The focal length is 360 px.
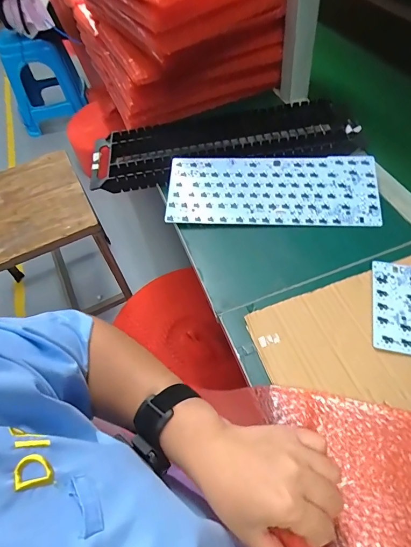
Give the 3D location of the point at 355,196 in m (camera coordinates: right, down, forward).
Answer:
(0.221, -0.113, 0.531)

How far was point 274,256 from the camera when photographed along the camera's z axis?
0.494 metres

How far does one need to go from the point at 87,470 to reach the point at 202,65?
62.6 centimetres

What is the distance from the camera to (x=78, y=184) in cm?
111.0

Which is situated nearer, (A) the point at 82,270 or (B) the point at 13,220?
(B) the point at 13,220

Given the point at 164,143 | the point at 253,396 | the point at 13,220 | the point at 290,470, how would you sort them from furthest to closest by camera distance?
the point at 13,220, the point at 164,143, the point at 253,396, the point at 290,470

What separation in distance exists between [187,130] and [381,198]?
35.0 centimetres

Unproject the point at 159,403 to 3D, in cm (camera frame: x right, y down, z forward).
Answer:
(-4.4, 12.4, 34.5)

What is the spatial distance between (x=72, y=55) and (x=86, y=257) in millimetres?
1353

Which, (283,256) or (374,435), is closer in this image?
(374,435)

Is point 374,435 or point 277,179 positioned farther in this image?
point 277,179

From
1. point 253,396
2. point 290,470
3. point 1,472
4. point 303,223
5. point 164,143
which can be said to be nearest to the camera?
point 1,472

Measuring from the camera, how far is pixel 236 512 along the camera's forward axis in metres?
0.289

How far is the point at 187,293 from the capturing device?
110.0cm

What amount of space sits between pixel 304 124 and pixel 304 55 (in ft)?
0.405

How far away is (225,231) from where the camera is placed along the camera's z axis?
1.758 feet

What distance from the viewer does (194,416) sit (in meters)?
0.336

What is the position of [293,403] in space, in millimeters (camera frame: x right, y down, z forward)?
(88, 130, 360)

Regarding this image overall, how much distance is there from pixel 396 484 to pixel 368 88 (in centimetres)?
61.6

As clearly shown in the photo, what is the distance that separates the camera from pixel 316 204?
531 mm

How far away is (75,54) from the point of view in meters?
2.043

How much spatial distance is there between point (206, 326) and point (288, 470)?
0.720 metres

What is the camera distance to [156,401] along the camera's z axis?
1.139 feet
